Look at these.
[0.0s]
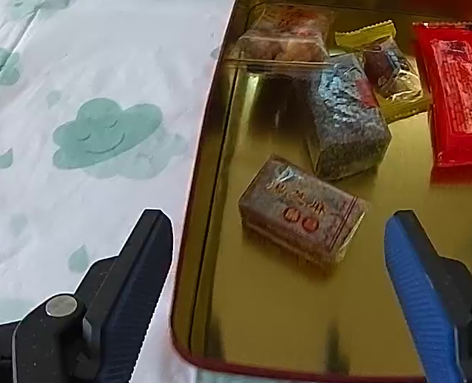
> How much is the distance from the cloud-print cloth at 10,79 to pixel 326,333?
25.1 cm
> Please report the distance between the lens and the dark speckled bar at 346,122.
20.1 cm
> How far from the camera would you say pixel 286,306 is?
19.2 cm
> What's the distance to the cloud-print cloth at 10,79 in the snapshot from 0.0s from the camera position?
26.8 cm
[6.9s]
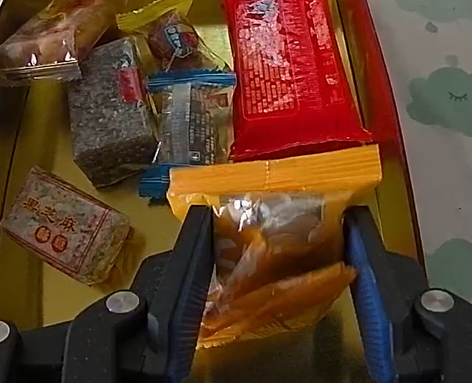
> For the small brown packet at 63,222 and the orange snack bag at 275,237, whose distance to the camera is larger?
The small brown packet
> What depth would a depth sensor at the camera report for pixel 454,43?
21.7 cm
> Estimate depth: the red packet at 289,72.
19.7 cm
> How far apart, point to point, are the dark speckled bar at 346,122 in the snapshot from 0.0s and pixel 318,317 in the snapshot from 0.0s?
9.1 cm
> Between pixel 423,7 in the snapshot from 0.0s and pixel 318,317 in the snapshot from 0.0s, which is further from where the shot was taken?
Pixel 423,7 in the snapshot from 0.0s
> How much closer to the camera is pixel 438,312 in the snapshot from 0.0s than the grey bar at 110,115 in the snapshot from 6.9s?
10.3 cm
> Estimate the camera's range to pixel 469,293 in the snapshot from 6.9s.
16.8 cm
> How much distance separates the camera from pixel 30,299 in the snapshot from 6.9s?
18.2 cm
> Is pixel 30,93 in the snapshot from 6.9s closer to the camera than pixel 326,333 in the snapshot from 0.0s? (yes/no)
No
